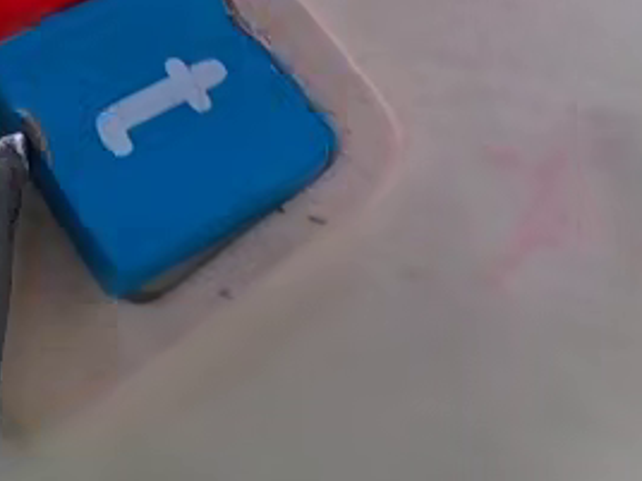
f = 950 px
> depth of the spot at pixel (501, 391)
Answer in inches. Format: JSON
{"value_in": 4.5}
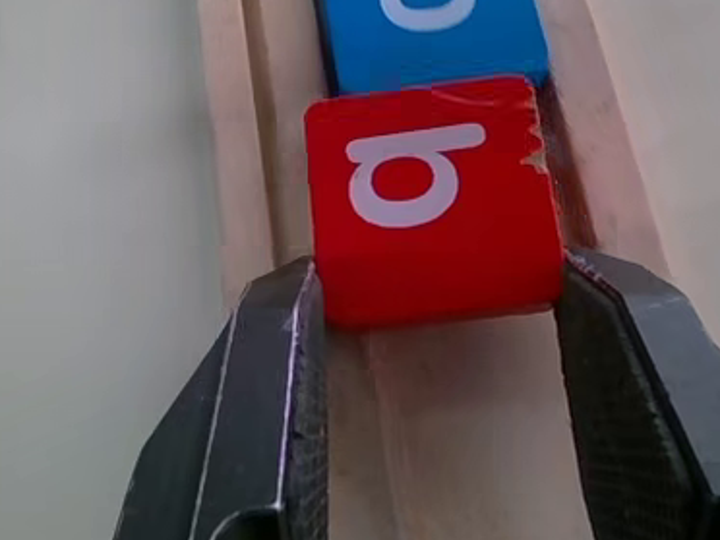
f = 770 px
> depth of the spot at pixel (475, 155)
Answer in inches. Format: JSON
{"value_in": 3.7}
